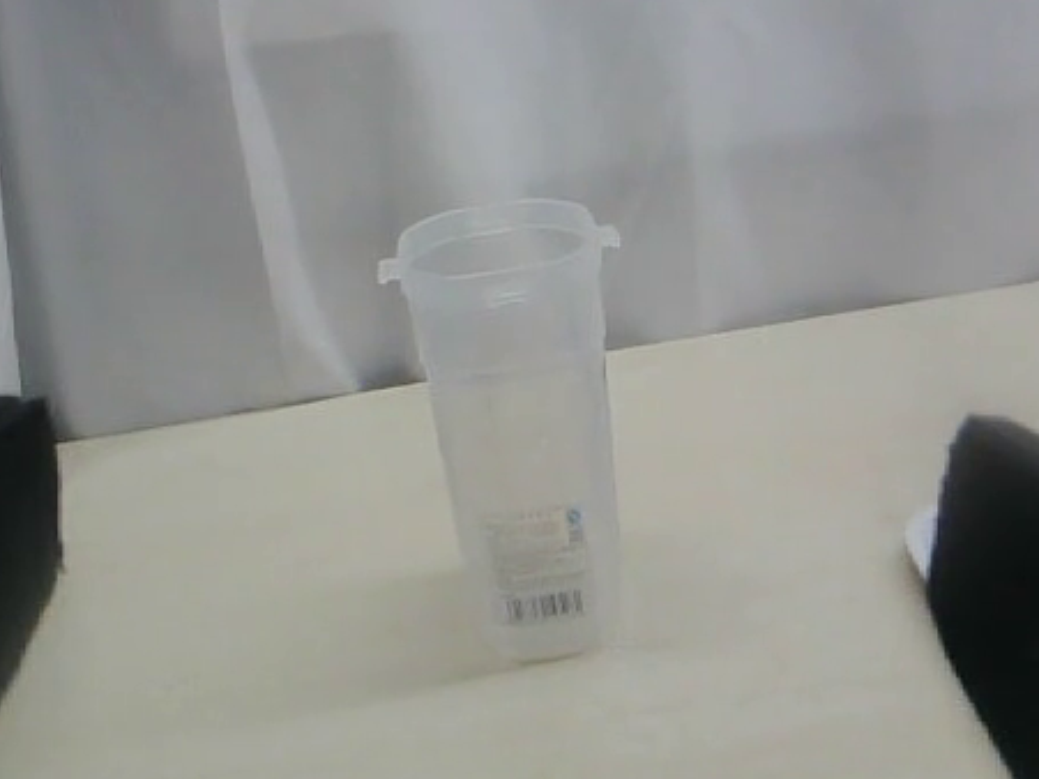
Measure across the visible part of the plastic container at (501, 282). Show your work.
Real size: about 17.7 cm
Opposite edges: (499, 206), (499, 651)
Apparent size = 651 - 206 = 445 px
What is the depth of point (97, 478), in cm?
63.3
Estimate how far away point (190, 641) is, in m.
0.49
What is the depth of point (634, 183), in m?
0.67
